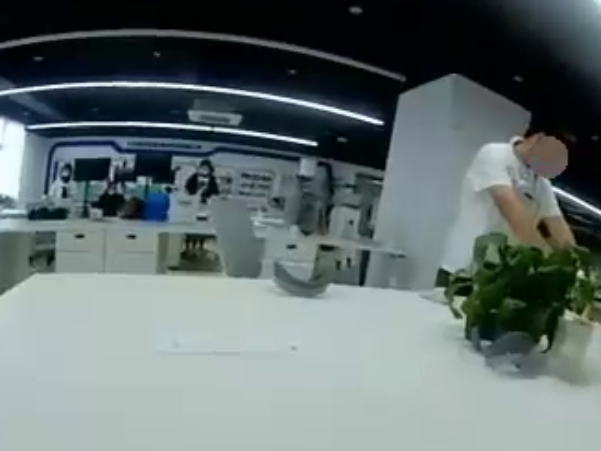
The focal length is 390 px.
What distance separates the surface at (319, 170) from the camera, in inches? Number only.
204.1
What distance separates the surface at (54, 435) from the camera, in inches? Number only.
12.2
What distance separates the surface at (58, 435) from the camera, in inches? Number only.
12.2
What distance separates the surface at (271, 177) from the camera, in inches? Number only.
214.5
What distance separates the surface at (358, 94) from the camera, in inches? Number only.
170.2
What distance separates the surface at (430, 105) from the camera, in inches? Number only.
127.5
